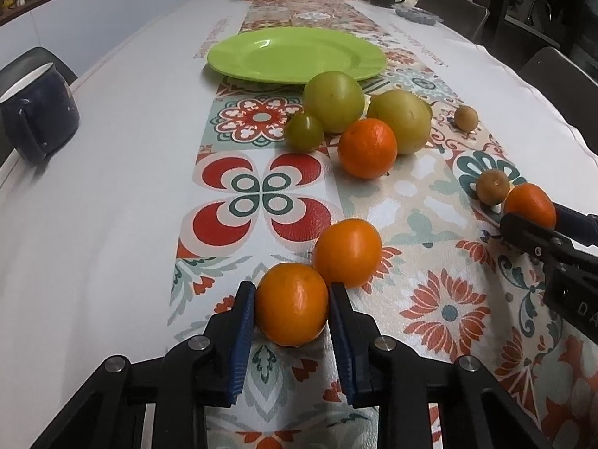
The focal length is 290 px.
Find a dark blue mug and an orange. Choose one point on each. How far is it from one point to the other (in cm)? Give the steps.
Dark blue mug: pixel (53, 125), depth ≈ 20.5 cm
Orange: pixel (293, 292), depth ≈ 10.5 cm
Difference in the image plane ≈ 27.4 cm
Depth difference = 20.5 - 10.5 = 10.0 cm
Distance = sqrt(difference in the image plane^2 + depth difference^2) = sqrt(27.4^2 + 10.0^2) = 29.2 cm
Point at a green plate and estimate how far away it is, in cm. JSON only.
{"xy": [288, 54], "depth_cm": 32.9}
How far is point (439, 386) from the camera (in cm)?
6.1
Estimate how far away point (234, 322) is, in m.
0.09
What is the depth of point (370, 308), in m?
0.14
